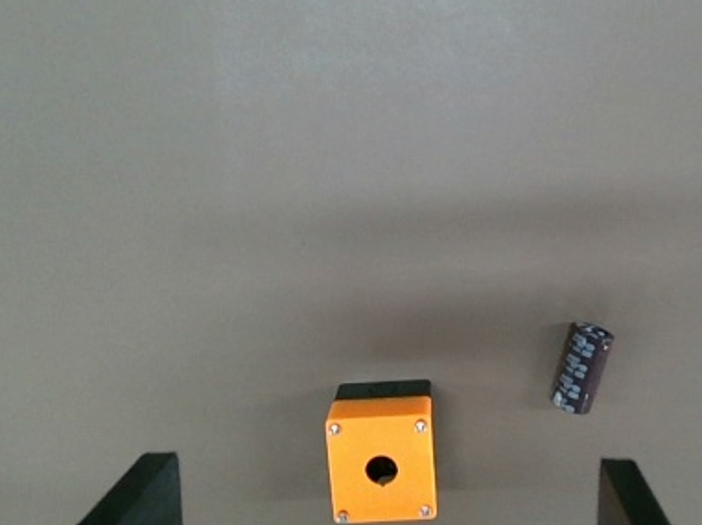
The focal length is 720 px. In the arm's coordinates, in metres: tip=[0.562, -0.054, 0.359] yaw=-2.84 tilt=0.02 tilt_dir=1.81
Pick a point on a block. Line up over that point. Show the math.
Block: at (382, 435)
Going straight down, the gripper lands at: (424, 228)
Gap right in the image: about -0.030 m
Gap up in the image: about -0.135 m
Image right, in the arm's axes = (cos(yaw), sin(yaw)) = (cos(-2.84), sin(-2.84)) = (-0.955, -0.297)
Image up, in the arm's axes = (-sin(yaw), cos(yaw)) = (0.297, -0.955)
Move = gap right * image right + gap up * image up = -0.030 * (-0.955, -0.297) + (-0.135) * (0.297, -0.955) = (-0.011, 0.138) m
Goal = tip + move = (0.562, -0.054) + (-0.011, 0.138) = (0.551, 0.084) m
Distance to move = sqrt((-0.011)^2 + 0.138^2) = 0.138 m
Already lined up (within 0.02 m)? 0.138 >= 0.02, so no
